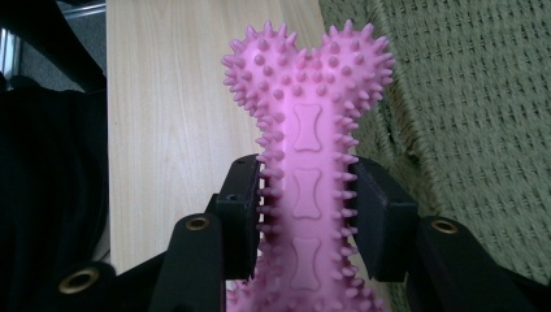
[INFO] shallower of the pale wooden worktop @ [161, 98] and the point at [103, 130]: pale wooden worktop @ [161, 98]
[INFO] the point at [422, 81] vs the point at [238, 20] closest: point at [422, 81]
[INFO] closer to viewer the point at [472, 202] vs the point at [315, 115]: point at [315, 115]
